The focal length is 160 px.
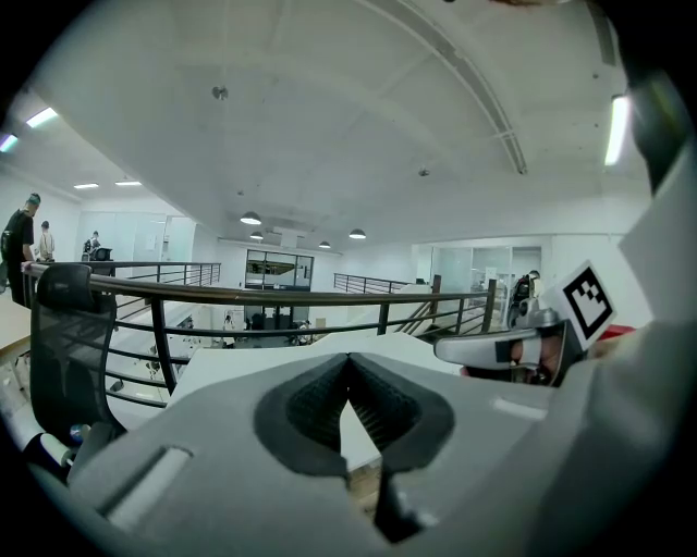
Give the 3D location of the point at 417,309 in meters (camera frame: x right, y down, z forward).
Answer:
(1.760, 0.835, 3.947)

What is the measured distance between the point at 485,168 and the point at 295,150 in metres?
4.016

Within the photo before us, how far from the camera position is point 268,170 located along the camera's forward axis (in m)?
3.309

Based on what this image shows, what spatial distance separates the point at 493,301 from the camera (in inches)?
110.65

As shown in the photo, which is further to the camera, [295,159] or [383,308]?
[295,159]

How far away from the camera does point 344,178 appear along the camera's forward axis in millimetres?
3893

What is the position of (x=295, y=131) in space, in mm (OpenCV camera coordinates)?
(-942, -2630, 2322)

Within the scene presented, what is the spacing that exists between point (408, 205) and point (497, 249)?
3.234m

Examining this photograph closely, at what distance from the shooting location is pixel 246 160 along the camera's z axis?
2.801 metres

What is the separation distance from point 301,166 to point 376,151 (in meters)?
1.758

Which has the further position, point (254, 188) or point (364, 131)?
point (254, 188)

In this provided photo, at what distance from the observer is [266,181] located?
3717mm

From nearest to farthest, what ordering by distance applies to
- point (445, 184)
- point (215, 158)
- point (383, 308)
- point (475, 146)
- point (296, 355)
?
point (296, 355)
point (383, 308)
point (475, 146)
point (215, 158)
point (445, 184)

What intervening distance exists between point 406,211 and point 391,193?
2.823 feet

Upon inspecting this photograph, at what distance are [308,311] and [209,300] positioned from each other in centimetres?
761.9

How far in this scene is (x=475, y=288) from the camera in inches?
182.60

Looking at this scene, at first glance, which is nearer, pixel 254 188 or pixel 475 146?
pixel 475 146

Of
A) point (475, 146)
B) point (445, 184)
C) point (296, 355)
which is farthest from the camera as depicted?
point (445, 184)

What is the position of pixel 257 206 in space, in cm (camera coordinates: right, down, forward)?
(-301.5, -235.8, 485.9)

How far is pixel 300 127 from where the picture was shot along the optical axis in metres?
2.267

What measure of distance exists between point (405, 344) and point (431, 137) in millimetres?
3369

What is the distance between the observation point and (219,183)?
3.244m

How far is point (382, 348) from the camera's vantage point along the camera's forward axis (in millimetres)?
845
